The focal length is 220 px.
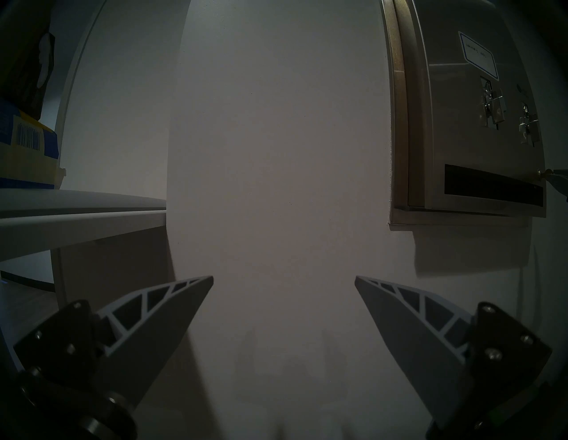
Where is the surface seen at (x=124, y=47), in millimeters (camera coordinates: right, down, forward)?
(-436, -477, 458)

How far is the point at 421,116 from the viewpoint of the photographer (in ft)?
0.781

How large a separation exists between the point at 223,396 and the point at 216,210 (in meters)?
0.257

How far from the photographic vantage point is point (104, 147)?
1.541 feet

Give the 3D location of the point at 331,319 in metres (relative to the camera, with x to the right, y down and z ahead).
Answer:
(0.064, 0.131, 0.278)

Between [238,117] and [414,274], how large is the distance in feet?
1.035

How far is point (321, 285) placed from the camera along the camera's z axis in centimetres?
27.4

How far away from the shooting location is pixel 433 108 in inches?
8.78

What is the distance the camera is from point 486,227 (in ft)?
0.997

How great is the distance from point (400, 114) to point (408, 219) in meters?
0.143

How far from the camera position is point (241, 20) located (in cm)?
24.1

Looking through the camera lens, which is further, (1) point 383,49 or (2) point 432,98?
(1) point 383,49

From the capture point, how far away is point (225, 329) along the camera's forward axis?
0.262 m

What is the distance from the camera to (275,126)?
0.839 feet

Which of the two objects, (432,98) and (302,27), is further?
(302,27)

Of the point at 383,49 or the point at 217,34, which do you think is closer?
the point at 217,34

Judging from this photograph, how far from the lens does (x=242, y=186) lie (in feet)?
0.836

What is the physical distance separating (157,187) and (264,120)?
0.372 metres

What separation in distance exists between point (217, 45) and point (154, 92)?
34.9 cm

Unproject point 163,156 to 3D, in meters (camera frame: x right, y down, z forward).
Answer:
(-0.290, -0.157, 0.493)

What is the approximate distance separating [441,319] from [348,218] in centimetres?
21.0
